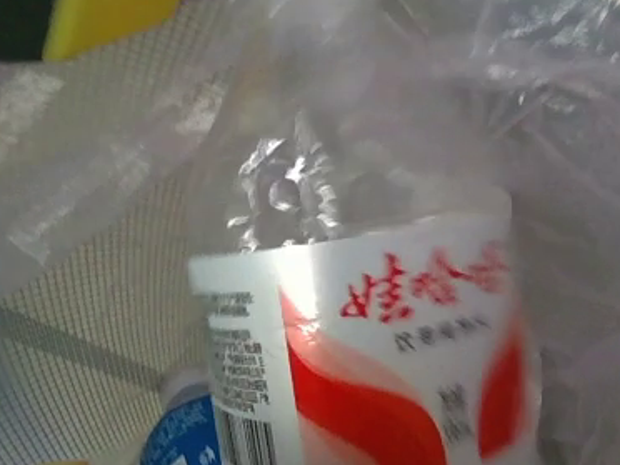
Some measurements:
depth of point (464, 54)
14.8 cm
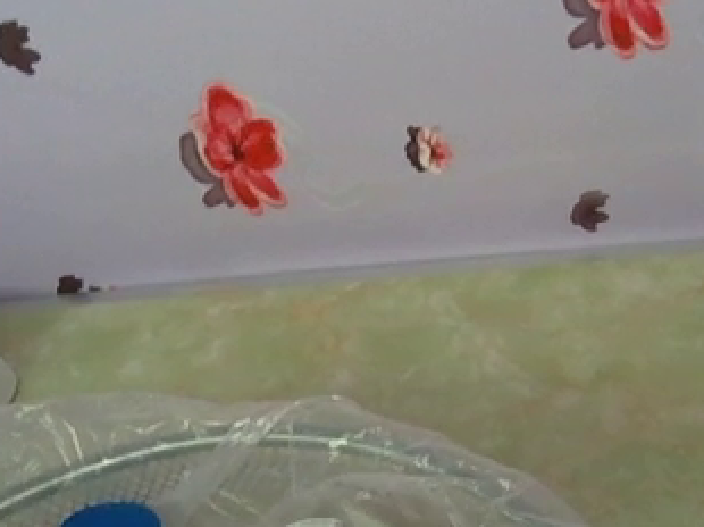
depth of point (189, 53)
70.6 cm
